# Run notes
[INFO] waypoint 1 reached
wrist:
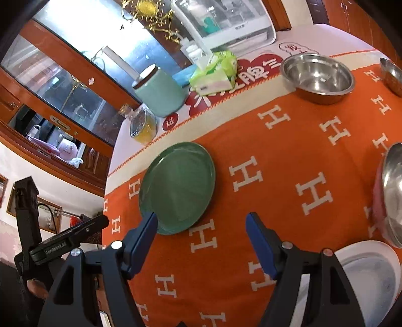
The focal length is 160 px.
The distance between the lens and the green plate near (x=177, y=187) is 281 mm.
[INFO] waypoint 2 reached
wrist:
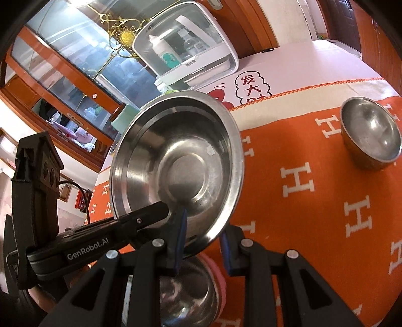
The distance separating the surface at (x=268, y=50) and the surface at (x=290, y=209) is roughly 551 mm.
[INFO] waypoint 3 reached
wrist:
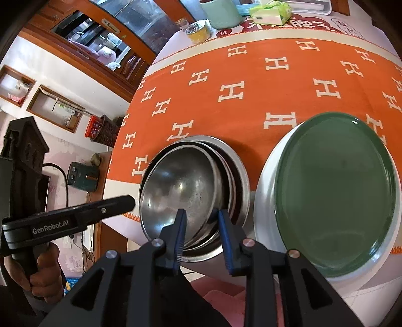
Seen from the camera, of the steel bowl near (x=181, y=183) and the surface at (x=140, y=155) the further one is the surface at (x=140, y=155).
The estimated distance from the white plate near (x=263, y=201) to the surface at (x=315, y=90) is 200 mm.
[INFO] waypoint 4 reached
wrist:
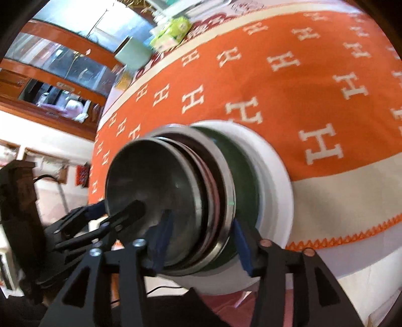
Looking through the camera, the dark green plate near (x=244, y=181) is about 134 mm away.
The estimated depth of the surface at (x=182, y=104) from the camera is 263 mm.
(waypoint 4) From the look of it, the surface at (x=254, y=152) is 152 mm from the camera.
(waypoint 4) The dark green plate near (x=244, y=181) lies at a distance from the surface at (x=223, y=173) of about 36 mm.
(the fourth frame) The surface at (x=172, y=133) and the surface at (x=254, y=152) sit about 85 mm from each other.
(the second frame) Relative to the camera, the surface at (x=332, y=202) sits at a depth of 142 mm.
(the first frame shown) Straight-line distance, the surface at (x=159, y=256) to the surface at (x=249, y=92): 380 mm.
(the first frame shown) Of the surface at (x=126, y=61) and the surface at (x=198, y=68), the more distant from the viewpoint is the surface at (x=126, y=61).
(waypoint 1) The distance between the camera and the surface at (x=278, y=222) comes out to 175 mm.
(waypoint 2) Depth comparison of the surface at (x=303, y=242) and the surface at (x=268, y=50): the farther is the surface at (x=268, y=50).
